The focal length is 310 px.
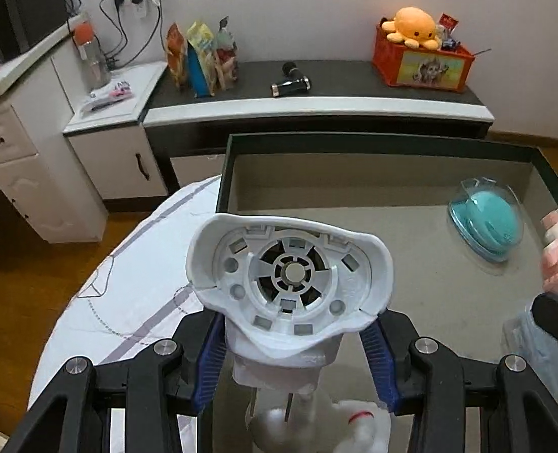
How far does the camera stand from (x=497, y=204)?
0.198 m

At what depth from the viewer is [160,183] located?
1.045 m

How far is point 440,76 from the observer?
89.7 cm

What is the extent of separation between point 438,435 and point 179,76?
1065 mm

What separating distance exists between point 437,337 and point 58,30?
1.205 m

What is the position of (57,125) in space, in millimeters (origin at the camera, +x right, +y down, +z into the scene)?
(-717, -309, 782)

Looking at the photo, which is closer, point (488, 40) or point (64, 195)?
point (64, 195)

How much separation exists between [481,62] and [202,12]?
1.189 m

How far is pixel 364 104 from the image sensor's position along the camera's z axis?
33.97 inches

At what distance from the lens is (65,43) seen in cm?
73.2

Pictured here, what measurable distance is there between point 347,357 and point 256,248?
11.9 cm

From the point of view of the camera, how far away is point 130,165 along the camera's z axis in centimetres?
96.2

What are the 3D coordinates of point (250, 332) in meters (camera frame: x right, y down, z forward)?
(-0.008, 0.030, 0.084)

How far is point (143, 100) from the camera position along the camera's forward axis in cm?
85.8

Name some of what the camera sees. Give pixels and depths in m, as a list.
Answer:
- open box [353, 144]: 0.217 m
- white plush toy [348, 445]: 0.106 m
- white plastic fan housing [290, 278]: 0.092 m

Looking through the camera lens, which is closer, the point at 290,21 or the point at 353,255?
the point at 353,255

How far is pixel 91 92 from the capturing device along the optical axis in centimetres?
92.1

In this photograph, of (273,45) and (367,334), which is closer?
(367,334)
